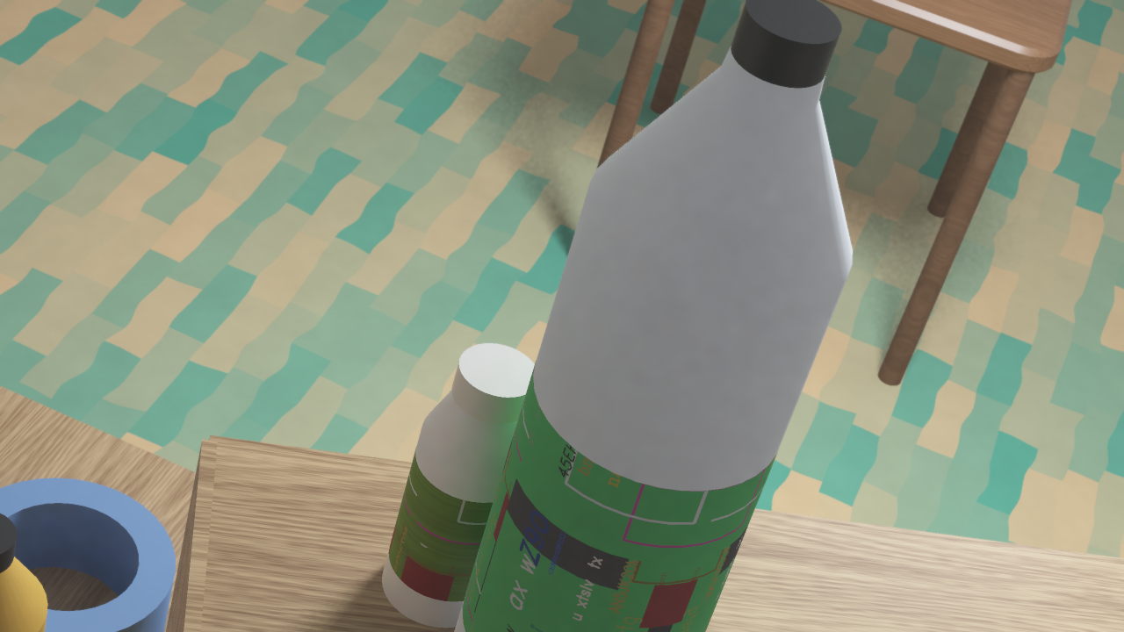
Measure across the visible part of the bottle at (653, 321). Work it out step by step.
True size ~ 8.5 cm
Endpoints: (557, 292), (810, 369)
Size in the image = sqrt((810 - 557)**2 + (369 - 292)**2) = 264 px
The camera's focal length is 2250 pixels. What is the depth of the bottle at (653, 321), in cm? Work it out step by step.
Depth = focal length * true size / size in the image = 2250 * 8.5 / 264 = 72.4 cm
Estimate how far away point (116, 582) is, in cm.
119.3
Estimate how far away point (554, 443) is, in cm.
74.6
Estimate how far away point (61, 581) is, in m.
1.195
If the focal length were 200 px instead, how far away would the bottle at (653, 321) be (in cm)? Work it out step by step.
Depth = focal length * true size / size in the image = 200 * 8.5 / 264 = 6.4 cm
